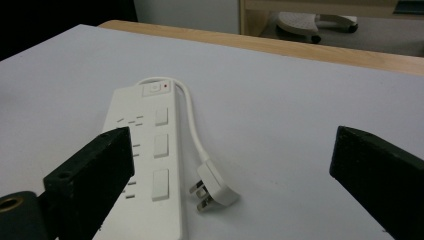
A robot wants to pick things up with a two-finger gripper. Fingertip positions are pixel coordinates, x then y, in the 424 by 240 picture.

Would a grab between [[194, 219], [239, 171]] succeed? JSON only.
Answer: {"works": true}

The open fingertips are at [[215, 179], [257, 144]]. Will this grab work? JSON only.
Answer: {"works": false, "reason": "finger_hits_object"}

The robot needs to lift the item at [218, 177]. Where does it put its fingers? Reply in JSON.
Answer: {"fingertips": [[187, 207], [242, 175]]}

